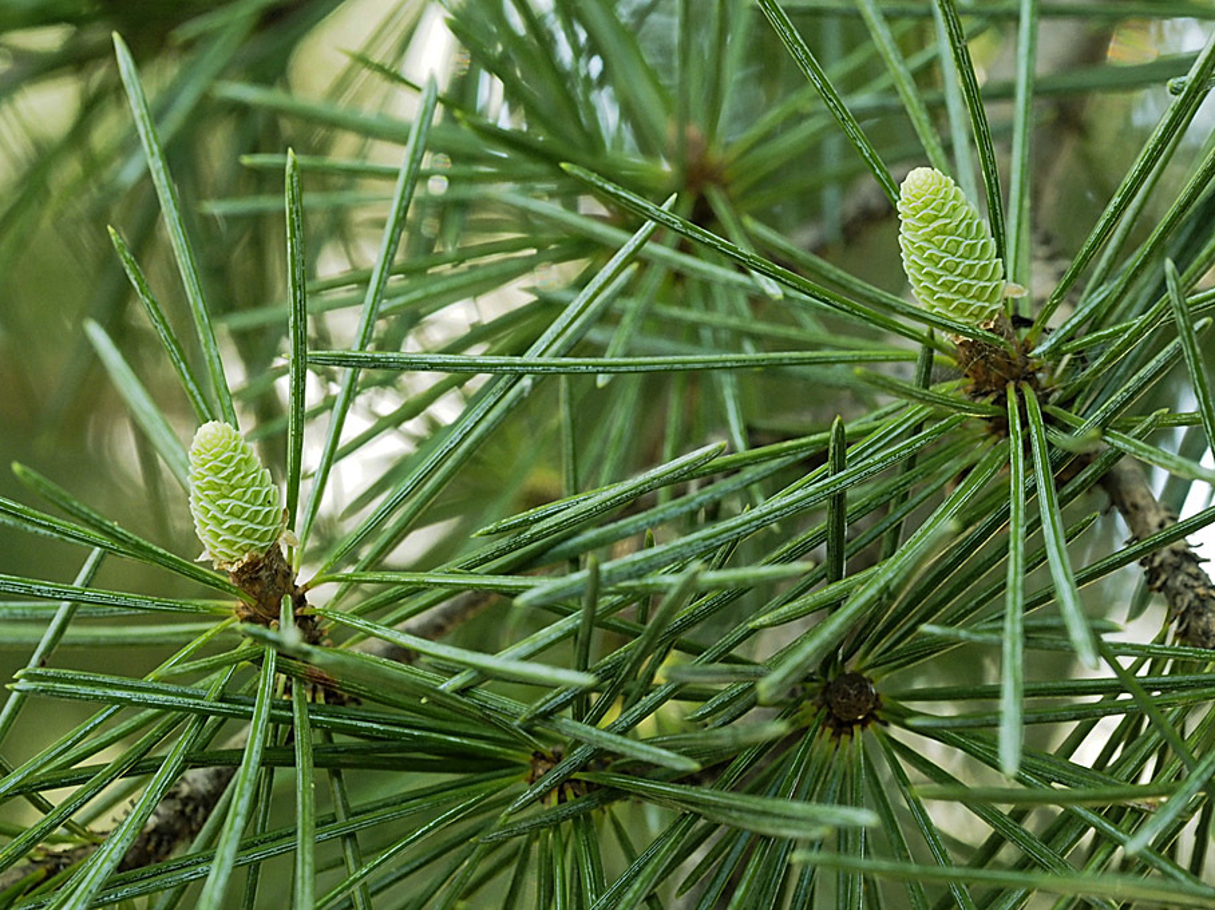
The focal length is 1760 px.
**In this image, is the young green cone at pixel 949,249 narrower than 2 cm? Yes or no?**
Yes.

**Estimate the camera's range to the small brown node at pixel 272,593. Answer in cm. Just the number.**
15.0

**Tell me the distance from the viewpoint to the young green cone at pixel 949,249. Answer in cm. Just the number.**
14.7

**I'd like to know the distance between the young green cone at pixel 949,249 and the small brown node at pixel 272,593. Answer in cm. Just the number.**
6.4

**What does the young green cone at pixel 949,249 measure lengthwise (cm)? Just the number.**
1.4

